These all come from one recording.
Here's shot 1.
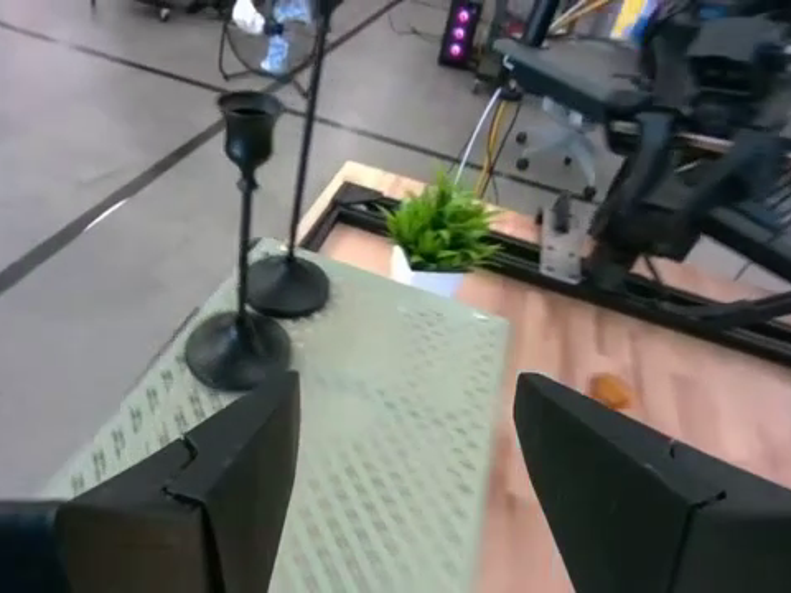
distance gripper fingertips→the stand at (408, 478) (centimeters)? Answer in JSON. {"value_cm": 21.8}
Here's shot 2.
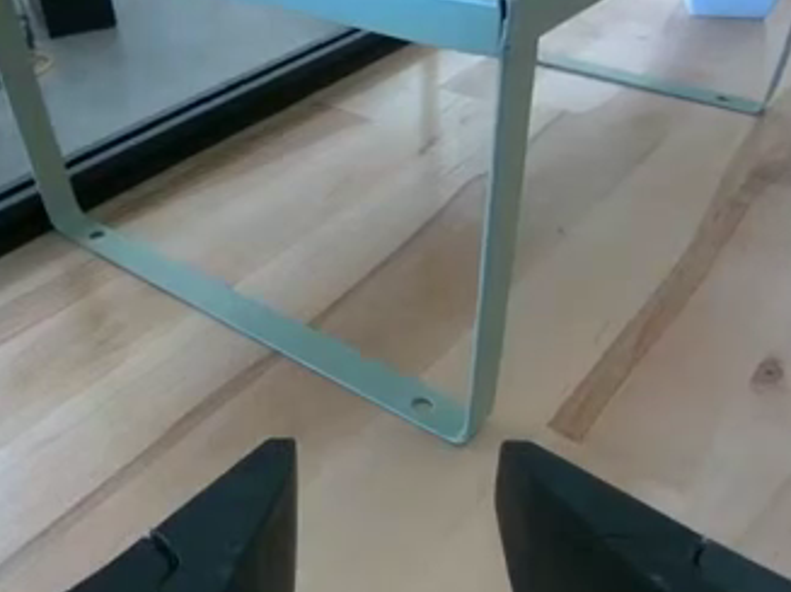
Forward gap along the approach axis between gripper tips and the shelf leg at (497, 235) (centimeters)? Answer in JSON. {"value_cm": 9.3}
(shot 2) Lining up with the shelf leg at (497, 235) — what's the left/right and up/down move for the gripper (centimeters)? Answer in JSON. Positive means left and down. {"left_cm": -3.1, "down_cm": -1.3}
